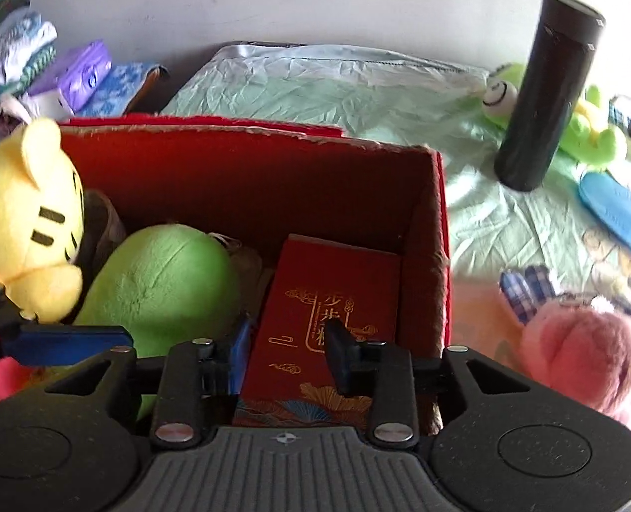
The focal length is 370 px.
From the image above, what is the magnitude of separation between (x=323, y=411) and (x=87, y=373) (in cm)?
14.7

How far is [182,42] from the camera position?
57.1 cm

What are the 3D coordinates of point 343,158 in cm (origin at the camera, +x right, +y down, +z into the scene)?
(1.6, -5.4, 20.0)

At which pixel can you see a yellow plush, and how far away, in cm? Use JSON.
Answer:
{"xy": [21, 218], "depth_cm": 14.2}

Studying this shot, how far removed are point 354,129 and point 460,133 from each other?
12.9 centimetres

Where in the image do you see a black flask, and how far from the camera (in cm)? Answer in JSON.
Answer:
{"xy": [546, 93], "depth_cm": 26.6}

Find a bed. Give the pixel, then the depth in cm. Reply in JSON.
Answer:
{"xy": [336, 89], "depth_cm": 44.8}

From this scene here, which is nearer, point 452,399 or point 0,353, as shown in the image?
point 452,399

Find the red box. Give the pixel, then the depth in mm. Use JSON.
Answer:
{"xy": [237, 159], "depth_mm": 212}

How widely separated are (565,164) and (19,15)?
90.6 centimetres

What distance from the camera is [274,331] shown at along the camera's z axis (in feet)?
0.724

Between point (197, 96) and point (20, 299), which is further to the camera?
point (197, 96)

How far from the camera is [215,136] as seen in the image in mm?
200

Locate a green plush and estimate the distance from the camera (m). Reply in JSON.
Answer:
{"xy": [168, 283], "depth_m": 0.175}

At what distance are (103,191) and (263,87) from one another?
0.923 ft

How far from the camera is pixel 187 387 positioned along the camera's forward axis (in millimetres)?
71

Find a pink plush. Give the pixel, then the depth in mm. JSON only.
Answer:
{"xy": [580, 357], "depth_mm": 158}

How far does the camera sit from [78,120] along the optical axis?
210 mm

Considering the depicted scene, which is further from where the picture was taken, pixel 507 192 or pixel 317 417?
pixel 507 192

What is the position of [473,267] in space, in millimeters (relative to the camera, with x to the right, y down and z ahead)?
(137, 11, 304)

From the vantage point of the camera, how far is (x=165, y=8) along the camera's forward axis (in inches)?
20.28

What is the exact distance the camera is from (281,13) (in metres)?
0.502

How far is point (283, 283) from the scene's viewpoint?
24.0 centimetres
